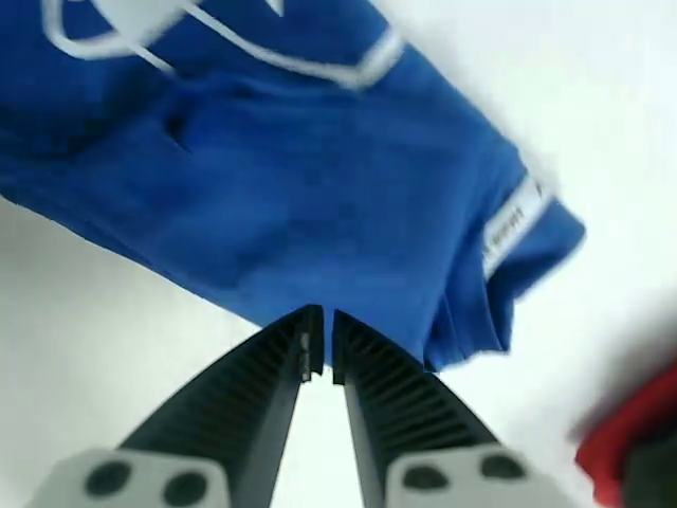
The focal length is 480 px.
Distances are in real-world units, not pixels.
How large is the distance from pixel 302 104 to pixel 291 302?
65 millimetres

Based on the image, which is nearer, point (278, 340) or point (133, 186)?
point (278, 340)

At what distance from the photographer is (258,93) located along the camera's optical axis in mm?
149

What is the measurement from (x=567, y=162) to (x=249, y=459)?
0.141 m

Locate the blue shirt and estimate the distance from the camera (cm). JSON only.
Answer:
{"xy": [295, 202], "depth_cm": 15.5}

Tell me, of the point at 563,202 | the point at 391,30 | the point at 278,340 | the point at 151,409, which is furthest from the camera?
the point at 151,409

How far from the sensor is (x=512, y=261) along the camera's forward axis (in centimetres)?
15.7

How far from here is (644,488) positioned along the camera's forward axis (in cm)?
17.8

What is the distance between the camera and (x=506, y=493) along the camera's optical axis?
71 millimetres

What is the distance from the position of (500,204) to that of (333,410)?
0.371 feet

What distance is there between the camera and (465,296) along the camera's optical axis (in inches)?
6.25

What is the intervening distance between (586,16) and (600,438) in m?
0.162

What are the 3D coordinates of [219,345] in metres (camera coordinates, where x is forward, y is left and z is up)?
(0.194, 0.053, -0.037)

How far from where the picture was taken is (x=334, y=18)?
0.140 metres

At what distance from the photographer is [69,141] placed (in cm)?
15.8

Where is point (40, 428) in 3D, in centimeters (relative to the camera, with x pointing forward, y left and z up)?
(21.2, 13.7, -7.7)

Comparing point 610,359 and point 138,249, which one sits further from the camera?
point 610,359

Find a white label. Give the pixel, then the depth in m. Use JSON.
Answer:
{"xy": [508, 222], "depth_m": 0.152}

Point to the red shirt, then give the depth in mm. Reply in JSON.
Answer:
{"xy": [624, 439], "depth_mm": 191}

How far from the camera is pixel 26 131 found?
0.158 m
